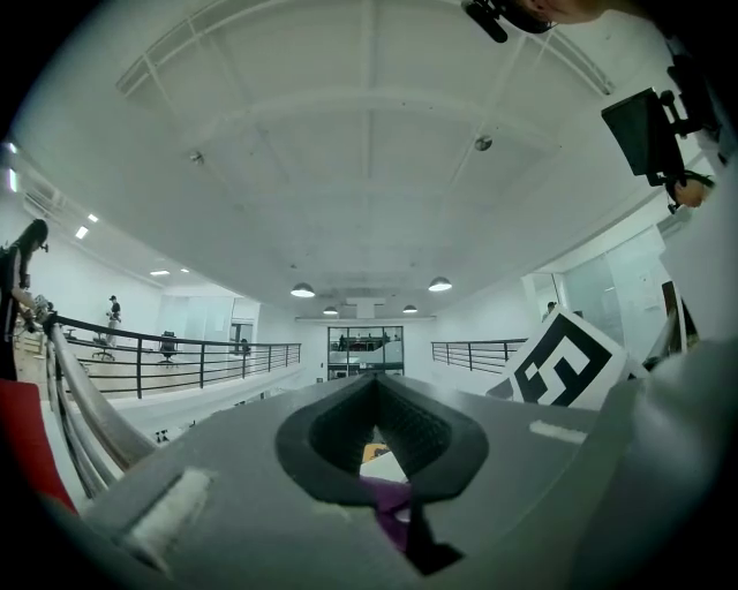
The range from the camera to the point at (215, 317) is 4.2 meters.
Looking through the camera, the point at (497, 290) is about 3.6 meters away.
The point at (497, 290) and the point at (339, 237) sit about 4.0 meters from each other.
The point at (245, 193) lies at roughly 2.5 meters from the camera.
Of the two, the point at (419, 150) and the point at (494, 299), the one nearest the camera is the point at (419, 150).
